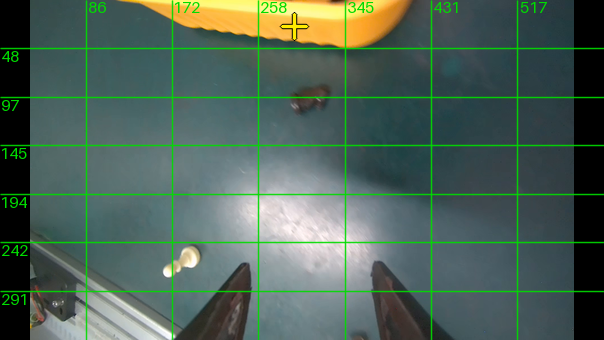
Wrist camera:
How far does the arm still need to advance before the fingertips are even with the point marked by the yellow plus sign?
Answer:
approx. 8.9 centimetres
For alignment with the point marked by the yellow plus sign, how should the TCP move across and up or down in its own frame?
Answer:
left 0.8 centimetres and up 10.9 centimetres
